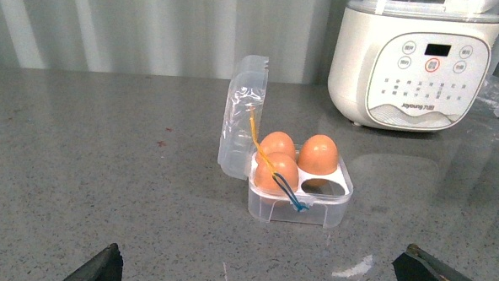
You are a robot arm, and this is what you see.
Q1. Report the depth value at the lid located at (x=249, y=81). No need to be exact. Reply in plain English.
A1. Approximately 32 cm.

Q2. Work out how far the gripper fingertips are from the egg located at (x=284, y=165). No need to be exact. Reply in plain English.
A2. I'd put it at 22 cm.

Q3. Tell me how far the end effector's fingertips are from the box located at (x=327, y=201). No need to be exact. Reply in plain English.
A3. Roughly 23 cm.

